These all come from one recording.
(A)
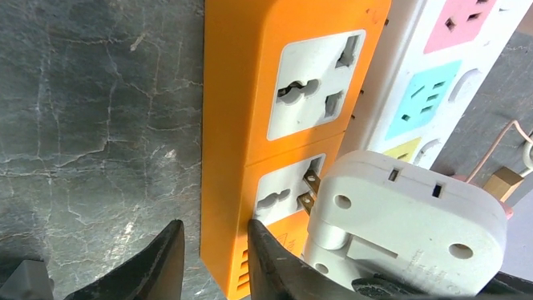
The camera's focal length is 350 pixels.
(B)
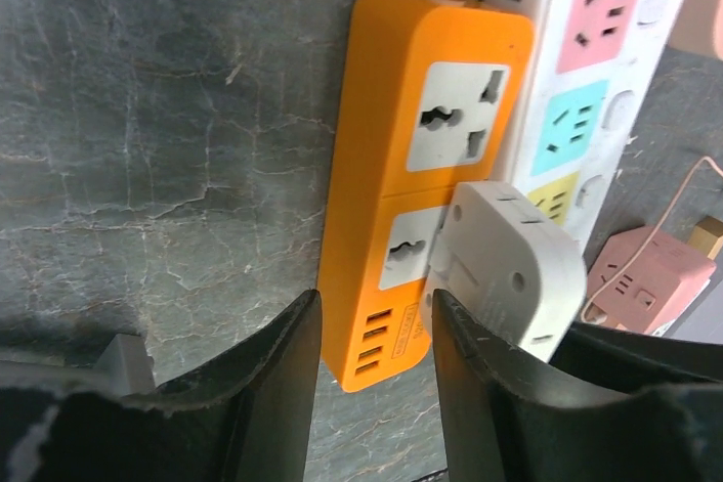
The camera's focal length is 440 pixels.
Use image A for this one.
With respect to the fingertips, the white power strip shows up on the right side of the frame.
